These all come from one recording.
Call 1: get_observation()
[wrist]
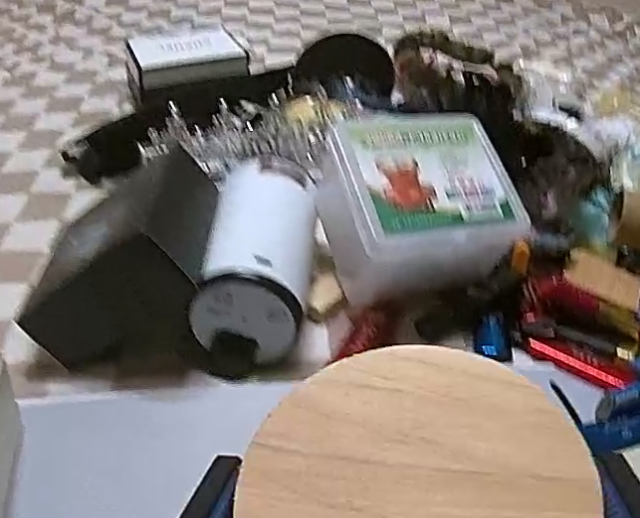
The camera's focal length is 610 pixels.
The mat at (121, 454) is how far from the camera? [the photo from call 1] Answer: roughly 27.5 cm
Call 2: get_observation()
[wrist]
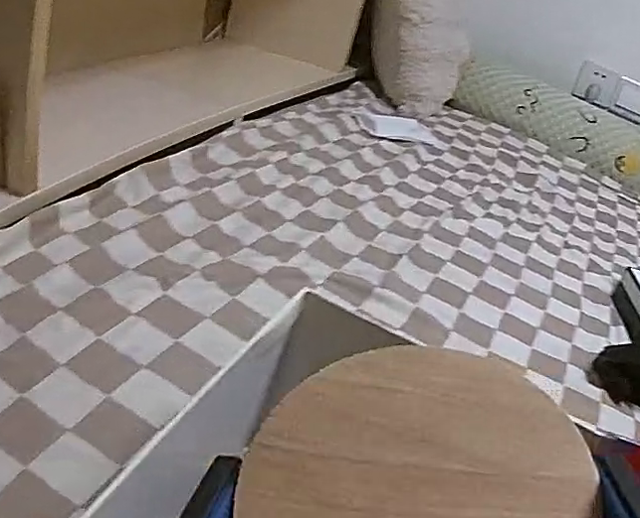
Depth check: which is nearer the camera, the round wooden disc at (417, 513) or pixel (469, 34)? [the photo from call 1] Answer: the round wooden disc at (417, 513)
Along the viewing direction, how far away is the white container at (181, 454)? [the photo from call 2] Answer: roughly 23.0 cm
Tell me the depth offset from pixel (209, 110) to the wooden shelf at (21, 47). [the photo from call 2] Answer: roughly -33.0 cm
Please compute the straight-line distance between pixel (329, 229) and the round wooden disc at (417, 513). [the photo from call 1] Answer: roughly 27.5 cm
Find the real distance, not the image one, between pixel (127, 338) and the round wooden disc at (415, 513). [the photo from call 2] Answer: roughly 34.3 cm
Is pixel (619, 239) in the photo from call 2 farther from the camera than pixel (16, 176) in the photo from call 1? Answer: yes
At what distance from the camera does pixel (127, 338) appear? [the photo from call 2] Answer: roughly 40.6 cm
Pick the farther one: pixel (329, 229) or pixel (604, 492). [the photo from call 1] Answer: pixel (329, 229)
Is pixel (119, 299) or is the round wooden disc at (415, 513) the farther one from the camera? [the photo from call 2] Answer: pixel (119, 299)
